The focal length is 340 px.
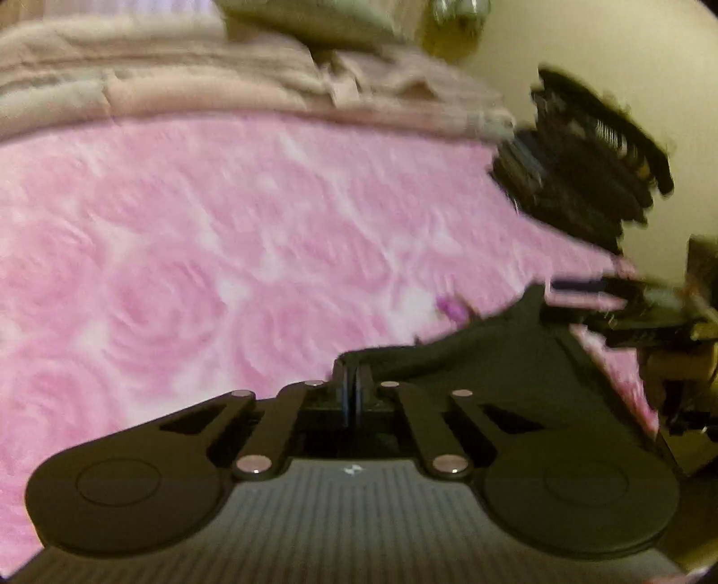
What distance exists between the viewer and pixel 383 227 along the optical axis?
345 millimetres

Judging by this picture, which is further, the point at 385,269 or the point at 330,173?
the point at 330,173

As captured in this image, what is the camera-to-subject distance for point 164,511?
0.040m

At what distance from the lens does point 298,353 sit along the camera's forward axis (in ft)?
0.659

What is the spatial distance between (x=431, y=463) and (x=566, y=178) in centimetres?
69.0

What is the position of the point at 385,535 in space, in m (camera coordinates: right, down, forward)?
(0.005, 0.037, 0.041)

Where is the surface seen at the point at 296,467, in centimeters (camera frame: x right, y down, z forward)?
(-1.2, 3.5, 6.1)

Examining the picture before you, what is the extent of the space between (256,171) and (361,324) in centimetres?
23.0

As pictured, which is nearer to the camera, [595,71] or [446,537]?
[446,537]

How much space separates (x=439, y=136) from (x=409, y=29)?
163.5 cm

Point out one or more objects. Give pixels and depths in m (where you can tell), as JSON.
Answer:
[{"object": "pink rose bedspread", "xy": [202, 252], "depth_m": 0.236}, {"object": "black garment", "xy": [494, 360]}]

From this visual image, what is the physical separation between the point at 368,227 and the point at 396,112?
40.7 centimetres

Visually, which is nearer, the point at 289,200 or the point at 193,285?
the point at 193,285

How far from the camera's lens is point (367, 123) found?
589mm

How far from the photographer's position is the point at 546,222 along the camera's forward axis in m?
0.572

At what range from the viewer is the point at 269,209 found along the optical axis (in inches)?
11.99

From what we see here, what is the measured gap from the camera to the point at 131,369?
0.151 m

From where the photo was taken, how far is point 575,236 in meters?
0.593
